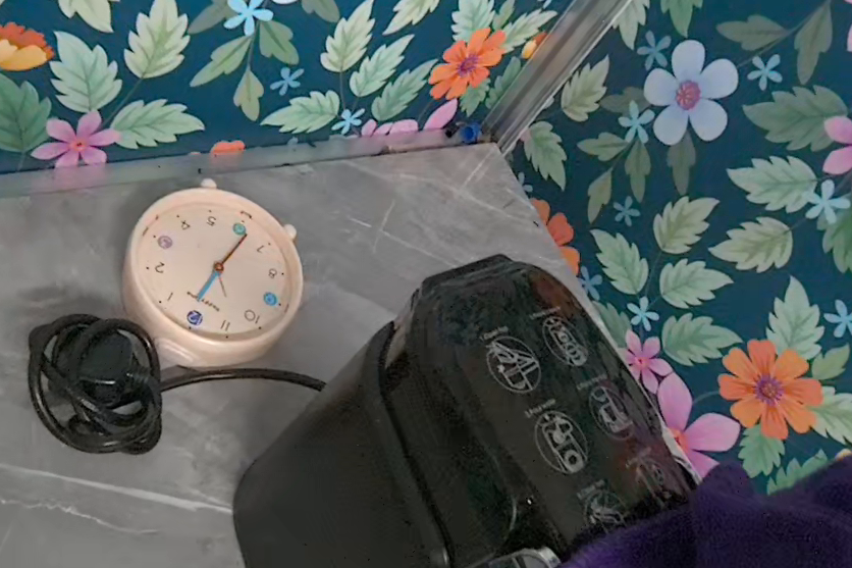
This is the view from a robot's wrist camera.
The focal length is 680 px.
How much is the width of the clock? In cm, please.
Just about 12.2 cm.
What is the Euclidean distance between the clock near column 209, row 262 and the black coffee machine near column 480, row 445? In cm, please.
Best guess: 28.4 cm.
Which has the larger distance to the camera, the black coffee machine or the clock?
My answer is the clock.
